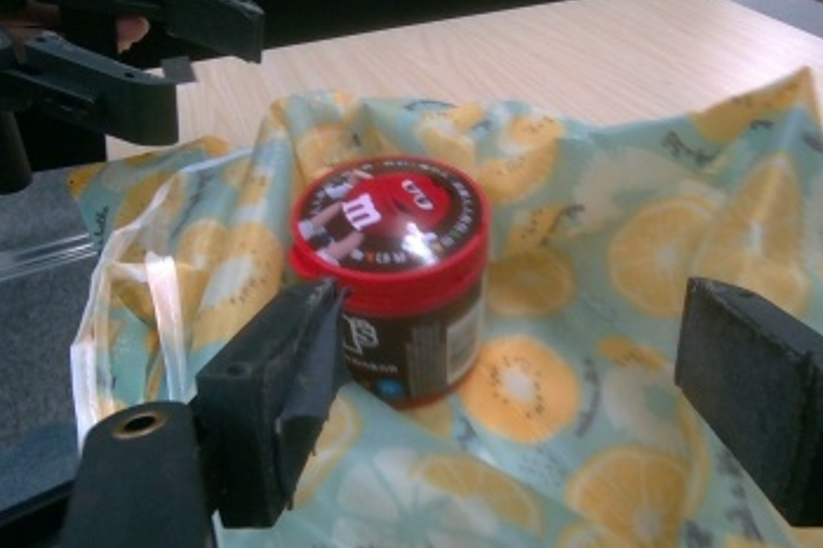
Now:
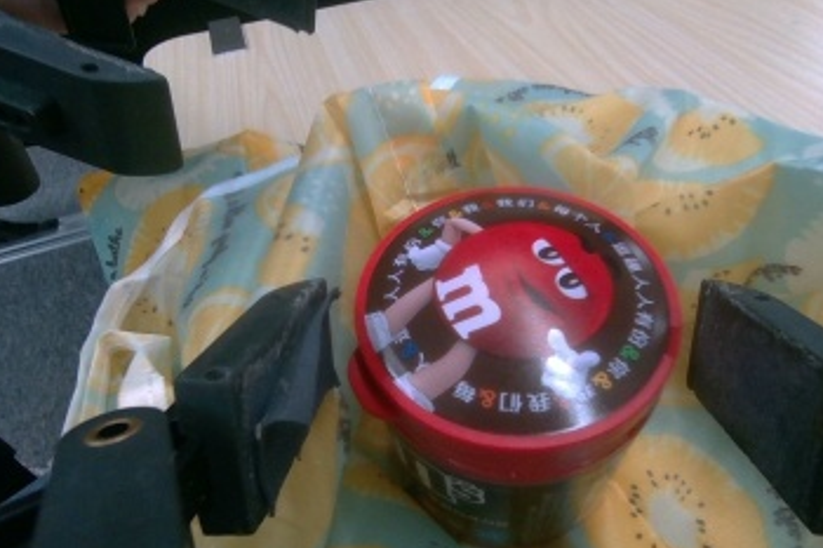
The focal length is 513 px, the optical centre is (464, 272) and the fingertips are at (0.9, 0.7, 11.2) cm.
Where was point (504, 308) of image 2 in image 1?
[383, 214]
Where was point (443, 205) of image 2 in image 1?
[349, 166]
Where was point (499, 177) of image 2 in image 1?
[387, 151]
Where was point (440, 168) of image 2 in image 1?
[348, 146]
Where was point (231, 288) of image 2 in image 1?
[208, 216]
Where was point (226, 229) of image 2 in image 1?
[201, 188]
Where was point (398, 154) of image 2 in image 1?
[320, 136]
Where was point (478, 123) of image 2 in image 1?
[372, 115]
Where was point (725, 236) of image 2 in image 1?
[534, 186]
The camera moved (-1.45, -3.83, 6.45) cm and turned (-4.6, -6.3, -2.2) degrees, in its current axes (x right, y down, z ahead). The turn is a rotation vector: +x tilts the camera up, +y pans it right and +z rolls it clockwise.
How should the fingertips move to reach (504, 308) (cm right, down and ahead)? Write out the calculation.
Same point in image 1: (383, 214)
Lens distortion: small
Without the rotation = (383, 214) rotated by (4.6, 6.3, 2.2) degrees = (442, 171)
Parallax in y = 171 − 308 = -137 px
Pixels from centre = 171 − 272 = -101 px
Depth = (focal length × move down − pixels from centre × move ahead) / parallax = (513 × (-3.83) − (-101) × 6.45) / (-137) = (-1964.79 − (-651.45)) / (-137) = -1313.34 / (-137) = 9.6 cm
Right of the camera = (x − centre x) × depth / focal length = (504 − 464) × 9.6 / 513 = 0.7 cm
Down from the camera = (y − centre y) × depth / focal length = (308 − 272) × 9.6 / 513 = 0.7 cm
From the fingertips = (right, down, depth) − fingertips = (0.7, 0.7, 9.6) − (0.9, 0.7, 11.2) = (-0.2, 0.0, -1.6) cm
Would the fingertips close on that exact spot? yes
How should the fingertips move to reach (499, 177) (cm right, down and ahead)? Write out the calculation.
Same point in image 1: (387, 151)
Lens distortion: small
Without the rotation = (387, 151) rotated by (4.6, 6.3, 2.2) degrees = (448, 106)
Parallax in y = 106 − 177 = -71 px
Pixels from centre = 106 − 272 = -166 px
Depth = (focal length × move down − pixels from centre × move ahead) / parallax = (513 × (-3.83) − (-166) × 6.45) / (-71) = (-1964.79 − (-1070.7)) / (-71) = -894.09 / (-71) = 12.6 cm
Right of the camera = (x − centre x) × depth / focal length = (499 − 464) × 12.6 / 513 = 0.9 cm
Down from the camera = (y − centre y) × depth / focal length = (177 − 272) × 12.6 / 513 = -2.3 cm
From the fingertips = (right, down, depth) − fingertips = (0.9, -2.3, 12.6) − (0.9, 0.7, 11.2) = (0.0, -3.0, 1.4) cm
Would the fingertips close on that exact spot? no
